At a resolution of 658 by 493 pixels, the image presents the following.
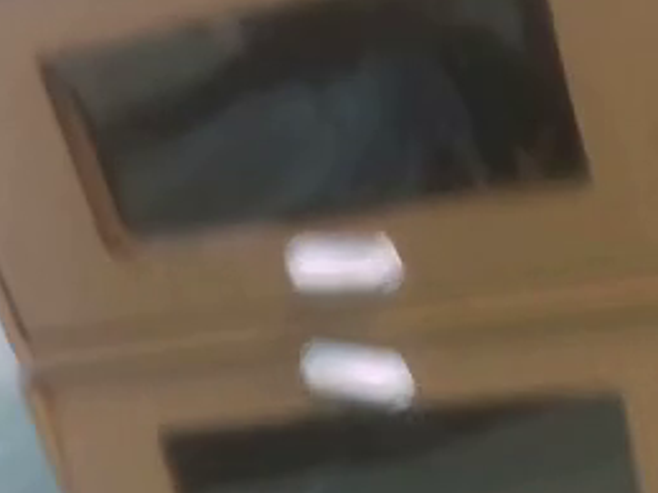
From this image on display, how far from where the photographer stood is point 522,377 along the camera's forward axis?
1.590 ft

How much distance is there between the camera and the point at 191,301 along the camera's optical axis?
53.9 centimetres

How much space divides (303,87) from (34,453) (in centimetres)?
49.1

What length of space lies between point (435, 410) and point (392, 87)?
109 mm

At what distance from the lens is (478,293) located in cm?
48.4

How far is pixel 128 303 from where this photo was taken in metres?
0.552

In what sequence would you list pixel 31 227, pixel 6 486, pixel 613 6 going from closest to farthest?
1. pixel 613 6
2. pixel 31 227
3. pixel 6 486

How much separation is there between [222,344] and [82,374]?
0.206ft

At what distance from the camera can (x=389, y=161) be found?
487 mm

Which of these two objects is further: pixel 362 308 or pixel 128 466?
pixel 128 466

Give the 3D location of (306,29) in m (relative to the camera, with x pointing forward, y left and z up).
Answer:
(0.484, 0.007, 0.067)

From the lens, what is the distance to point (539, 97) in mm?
456

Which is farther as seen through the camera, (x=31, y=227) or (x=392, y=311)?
(x=31, y=227)

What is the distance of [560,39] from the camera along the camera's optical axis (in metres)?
0.446

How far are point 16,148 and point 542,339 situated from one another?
199mm

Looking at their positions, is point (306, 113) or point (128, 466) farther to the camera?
point (128, 466)

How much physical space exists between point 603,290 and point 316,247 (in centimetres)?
9.9

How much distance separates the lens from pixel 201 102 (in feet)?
1.677

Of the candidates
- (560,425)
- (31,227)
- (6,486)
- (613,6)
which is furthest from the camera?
(6,486)

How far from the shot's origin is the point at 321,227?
50.6cm

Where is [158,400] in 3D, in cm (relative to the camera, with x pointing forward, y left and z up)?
(55.6, 6.1, -5.6)

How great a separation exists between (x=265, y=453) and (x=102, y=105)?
13.3 cm

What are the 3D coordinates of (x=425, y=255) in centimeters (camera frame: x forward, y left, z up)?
(49.0, -3.1, -0.3)
